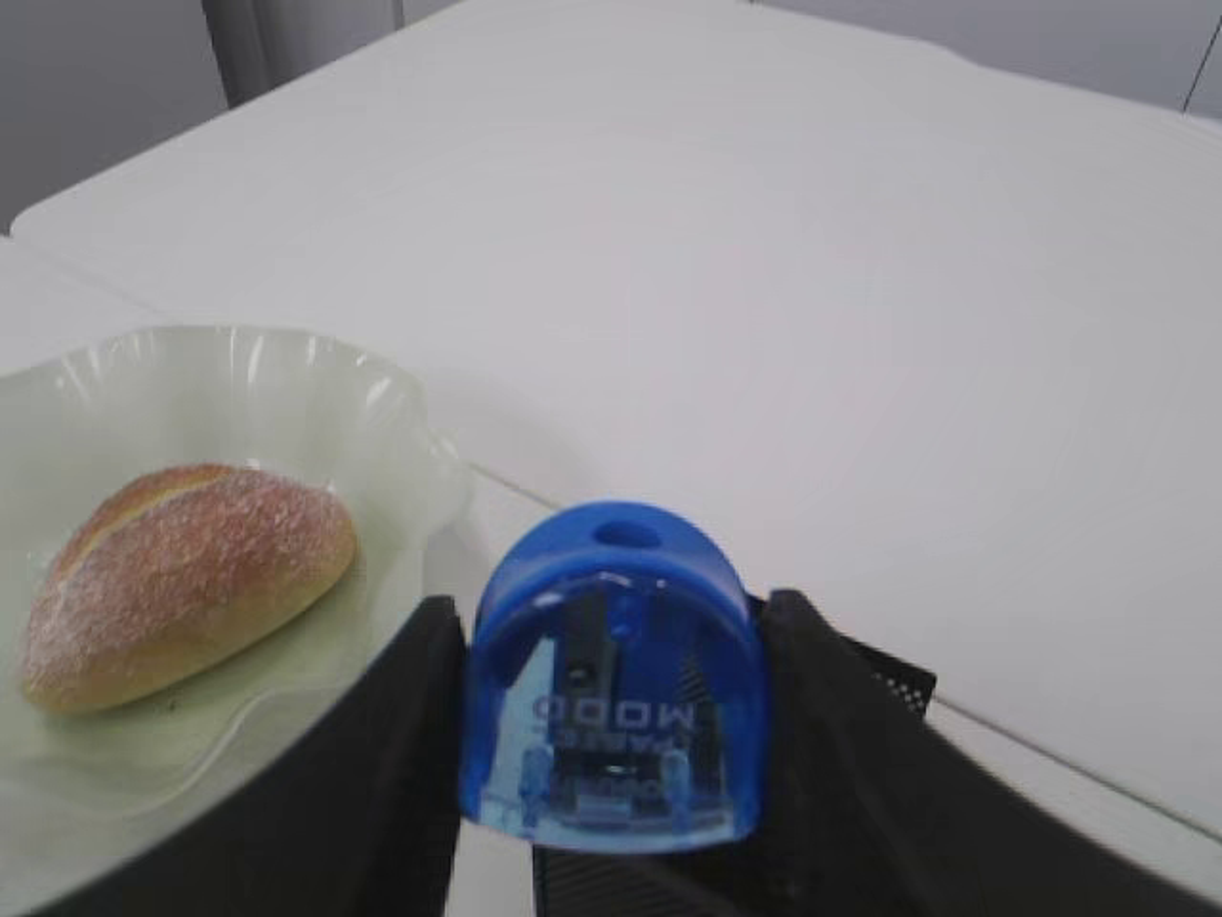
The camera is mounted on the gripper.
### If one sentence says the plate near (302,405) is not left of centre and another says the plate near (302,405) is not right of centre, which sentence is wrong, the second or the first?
the first

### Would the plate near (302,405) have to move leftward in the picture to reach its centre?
no

